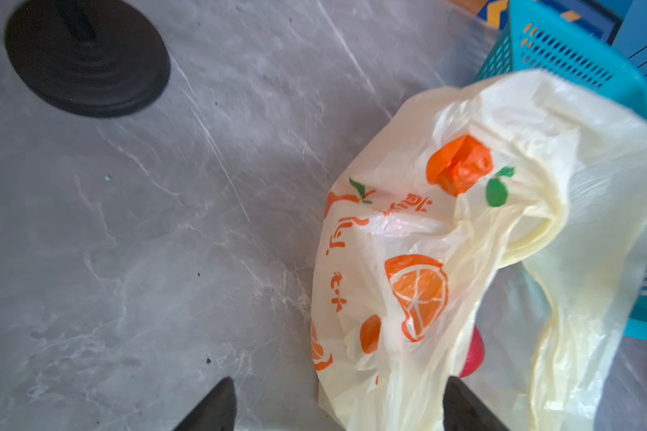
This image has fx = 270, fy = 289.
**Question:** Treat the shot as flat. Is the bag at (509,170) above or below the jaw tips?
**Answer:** Above.

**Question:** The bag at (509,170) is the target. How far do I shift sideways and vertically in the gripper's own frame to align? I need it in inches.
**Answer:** Right: 3.9 in, up: 1.9 in.

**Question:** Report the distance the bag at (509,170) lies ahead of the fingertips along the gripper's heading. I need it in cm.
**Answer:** About 9.9 cm.

